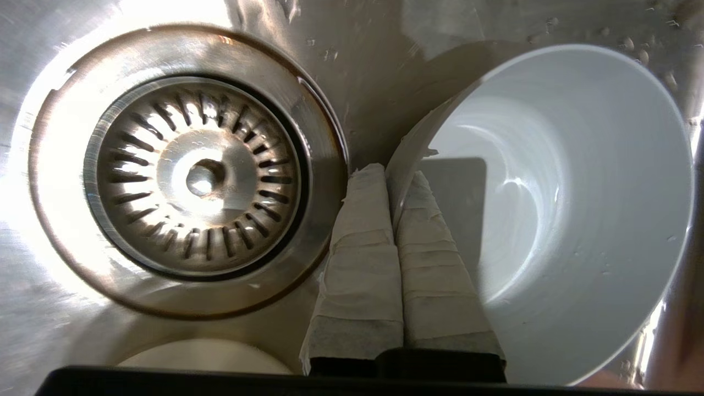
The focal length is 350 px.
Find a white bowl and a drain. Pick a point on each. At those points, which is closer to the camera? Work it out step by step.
White bowl: at (561, 163), depth ≈ 16.6 cm
Drain: at (194, 176), depth ≈ 14.3 cm
Comparison: 14.3 < 16.6
Answer: drain
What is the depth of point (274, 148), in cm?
14.7
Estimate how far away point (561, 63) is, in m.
0.127
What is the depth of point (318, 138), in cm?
14.9
